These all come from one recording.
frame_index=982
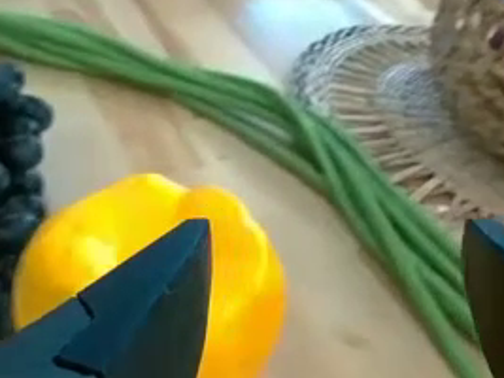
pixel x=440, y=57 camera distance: 42.0 cm.
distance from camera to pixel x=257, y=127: 38.6 cm.
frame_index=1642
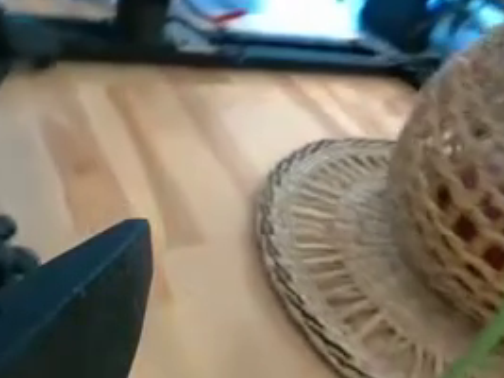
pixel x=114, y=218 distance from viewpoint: 44.5 cm.
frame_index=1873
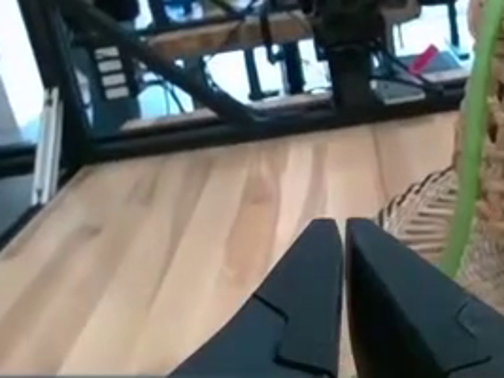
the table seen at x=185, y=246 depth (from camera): 54.0 cm.
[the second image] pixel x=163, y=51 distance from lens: 66.0 cm.
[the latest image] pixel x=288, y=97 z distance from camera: 78.9 cm.
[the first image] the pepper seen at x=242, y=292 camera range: 17.9 cm.
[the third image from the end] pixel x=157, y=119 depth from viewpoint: 37.9 cm.
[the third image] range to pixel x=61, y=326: 46.7 cm.
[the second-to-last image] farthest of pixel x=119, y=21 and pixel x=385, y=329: Pixel x=119, y=21.
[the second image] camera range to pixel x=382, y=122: 69.5 cm.
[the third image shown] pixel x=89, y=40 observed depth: 72.5 cm.
